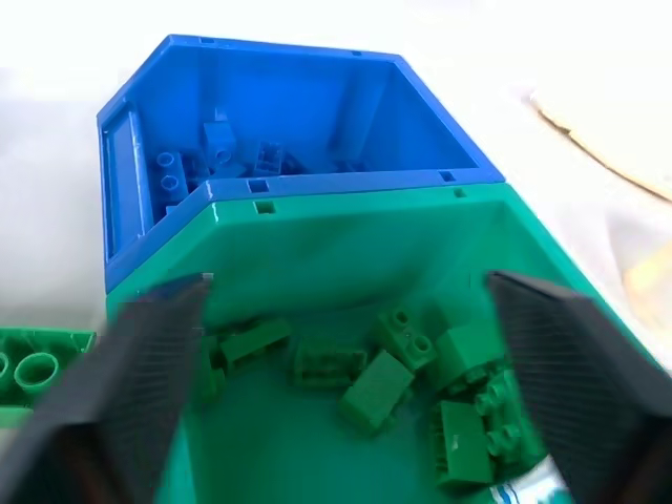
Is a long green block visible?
Yes.
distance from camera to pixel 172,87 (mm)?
211
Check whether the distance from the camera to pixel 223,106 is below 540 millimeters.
Yes.
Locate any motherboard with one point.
Not in the image.
